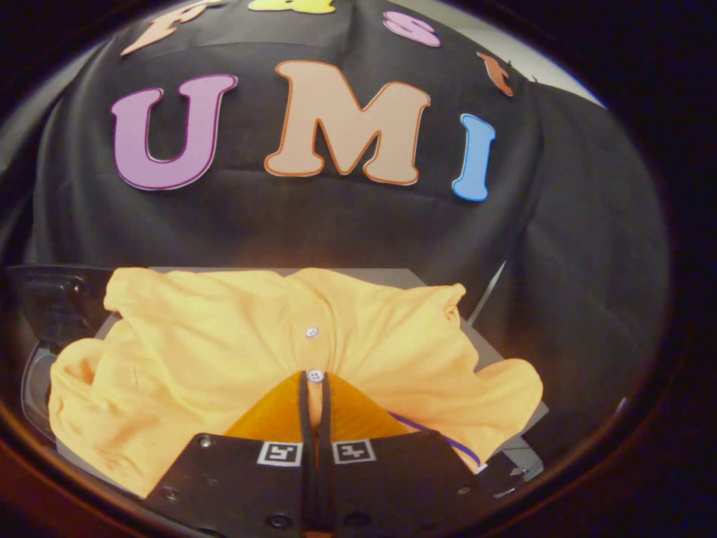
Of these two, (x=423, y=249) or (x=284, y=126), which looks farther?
(x=423, y=249)

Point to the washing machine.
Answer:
(499, 351)

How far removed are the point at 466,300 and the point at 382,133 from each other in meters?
0.719

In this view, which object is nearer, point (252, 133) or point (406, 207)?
point (252, 133)

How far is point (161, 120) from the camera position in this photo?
26.9 centimetres

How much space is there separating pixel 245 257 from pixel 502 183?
741 mm

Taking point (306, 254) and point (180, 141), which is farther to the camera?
point (306, 254)

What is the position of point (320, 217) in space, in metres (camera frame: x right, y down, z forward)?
(-0.078, -0.126, 0.500)

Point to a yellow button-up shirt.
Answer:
(193, 351)

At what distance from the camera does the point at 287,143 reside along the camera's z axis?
0.372 meters

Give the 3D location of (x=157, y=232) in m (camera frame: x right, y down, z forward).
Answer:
(-0.435, -0.100, 0.399)

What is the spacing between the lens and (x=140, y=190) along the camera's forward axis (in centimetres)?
33.8

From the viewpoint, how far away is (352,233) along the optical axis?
1.783 feet

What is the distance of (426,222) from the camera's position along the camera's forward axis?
0.581 metres

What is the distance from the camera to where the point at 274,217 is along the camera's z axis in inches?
18.61

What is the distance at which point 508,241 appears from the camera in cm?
74.5

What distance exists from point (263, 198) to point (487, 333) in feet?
3.314

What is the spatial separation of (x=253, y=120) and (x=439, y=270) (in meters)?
0.629

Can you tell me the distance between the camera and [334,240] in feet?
1.777
